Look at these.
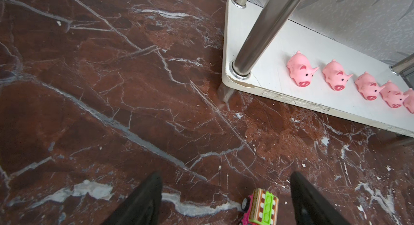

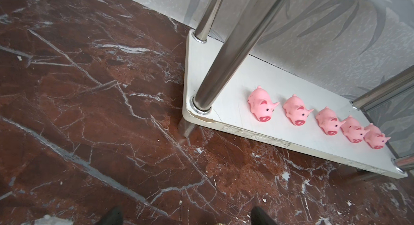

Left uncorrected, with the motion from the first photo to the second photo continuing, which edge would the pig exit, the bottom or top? bottom
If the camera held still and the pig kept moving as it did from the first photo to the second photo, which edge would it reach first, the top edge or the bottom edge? the bottom edge
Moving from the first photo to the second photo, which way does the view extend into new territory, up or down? up
